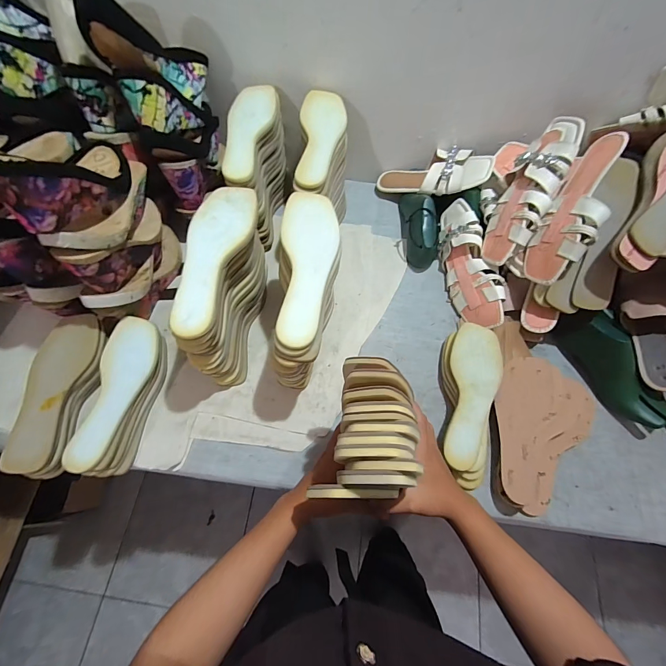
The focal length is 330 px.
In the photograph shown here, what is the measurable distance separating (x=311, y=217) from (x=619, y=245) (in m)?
0.445

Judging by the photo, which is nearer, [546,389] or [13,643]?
[546,389]

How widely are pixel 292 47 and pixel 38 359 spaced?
2.191 ft

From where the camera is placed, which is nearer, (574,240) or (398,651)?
(398,651)

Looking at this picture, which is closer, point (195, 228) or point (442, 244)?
point (195, 228)

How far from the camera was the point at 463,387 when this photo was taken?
0.544m

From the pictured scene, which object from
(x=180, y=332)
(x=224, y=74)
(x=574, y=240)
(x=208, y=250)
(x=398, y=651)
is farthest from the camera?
(x=224, y=74)

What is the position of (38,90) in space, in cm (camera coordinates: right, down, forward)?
(-45.5, -37.5, 51.1)

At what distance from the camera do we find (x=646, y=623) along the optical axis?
102.0 centimetres

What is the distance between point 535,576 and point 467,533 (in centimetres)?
7.1

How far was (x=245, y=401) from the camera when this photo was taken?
0.574m

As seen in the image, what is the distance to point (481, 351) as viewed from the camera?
56.2 cm

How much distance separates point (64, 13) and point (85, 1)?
0.072 m

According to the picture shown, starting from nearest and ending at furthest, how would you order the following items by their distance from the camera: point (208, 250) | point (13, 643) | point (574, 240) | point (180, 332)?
1. point (180, 332)
2. point (208, 250)
3. point (574, 240)
4. point (13, 643)

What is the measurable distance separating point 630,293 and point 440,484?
0.509 meters

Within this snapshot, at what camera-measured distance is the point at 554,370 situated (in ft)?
1.876

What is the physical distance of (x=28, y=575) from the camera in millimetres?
1067

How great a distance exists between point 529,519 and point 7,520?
1355 millimetres

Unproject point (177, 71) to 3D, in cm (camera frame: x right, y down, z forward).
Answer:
(-25.2, -42.3, 53.5)

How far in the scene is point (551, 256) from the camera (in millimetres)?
543

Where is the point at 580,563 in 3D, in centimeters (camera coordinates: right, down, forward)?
(81.4, 75.7, 108.7)

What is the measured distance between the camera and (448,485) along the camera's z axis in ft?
1.320

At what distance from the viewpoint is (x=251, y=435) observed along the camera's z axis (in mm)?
552
